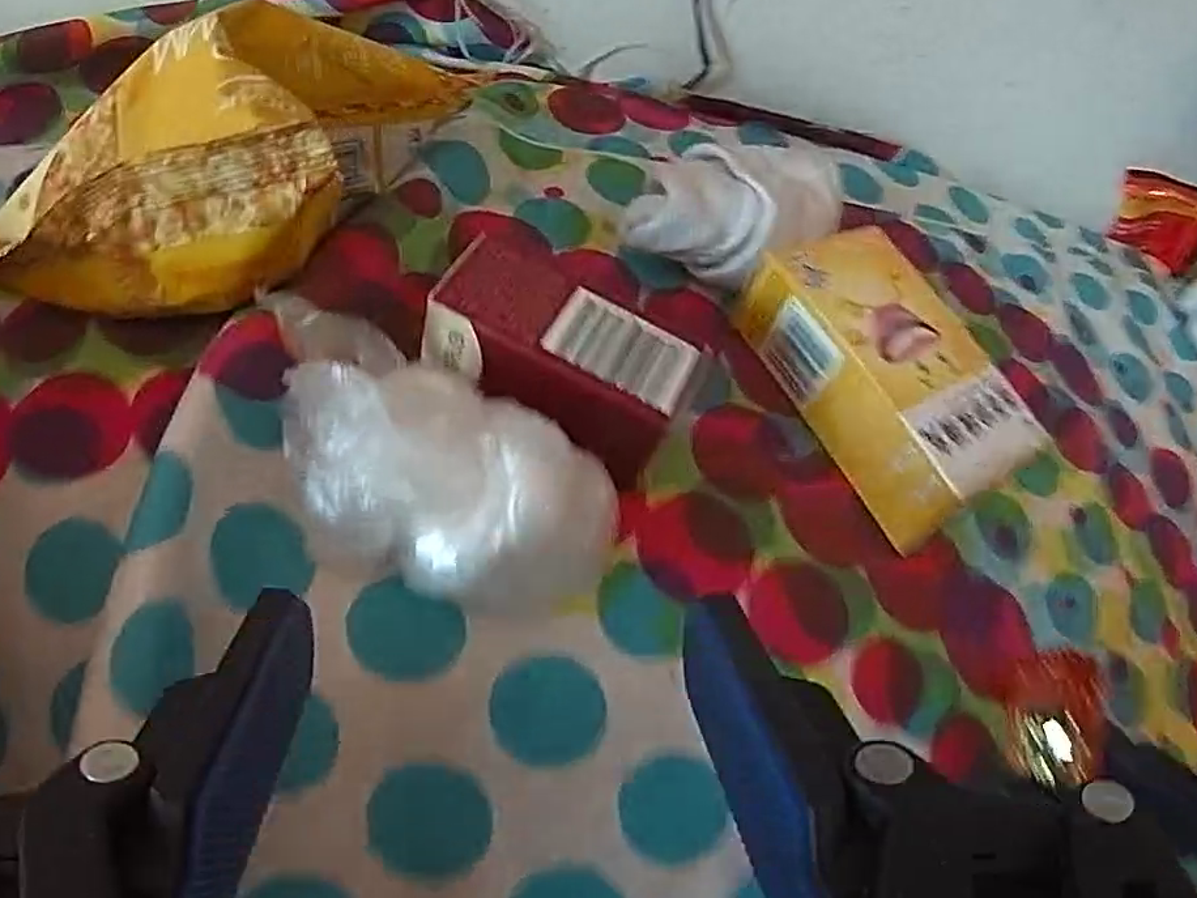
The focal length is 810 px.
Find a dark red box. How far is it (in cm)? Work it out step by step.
Location: (573, 348)
Endpoints: (442, 277), (669, 424)
Span in pixels = √((669 − 442)² + (424 − 277)²) = 270 px
Physical span ≈ 6.1 cm
Distance from the camera = focal length × physical span / span in pixels = 810 × 6.1 / 270 = 18.3 cm
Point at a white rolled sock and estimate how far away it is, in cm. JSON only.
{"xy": [706, 215], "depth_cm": 20.9}
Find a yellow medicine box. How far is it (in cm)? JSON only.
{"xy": [886, 375], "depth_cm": 18.7}
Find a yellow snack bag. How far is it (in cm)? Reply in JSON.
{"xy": [194, 191], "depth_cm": 15.6}
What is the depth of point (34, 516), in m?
0.158
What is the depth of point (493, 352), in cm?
17.7
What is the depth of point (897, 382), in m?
0.187
